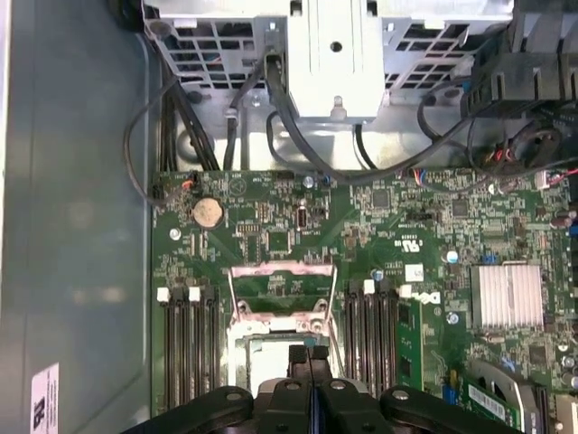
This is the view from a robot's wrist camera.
What is the Euclidean distance between the spot at pixel (152,159) and the spot at pixel (543,107)? Answer in centimetres. ~24.8 centimeters
Report the depth difference of the spot at pixel (524,242) with respect to the spot at pixel (60,419). Answer in centimetres. I'd say 11.1 centimeters.
I'd like to know the distance between the spot at pixel (60,419) and the spot at pixel (524,242). Answer in centimetres. I get 29.5 centimeters.
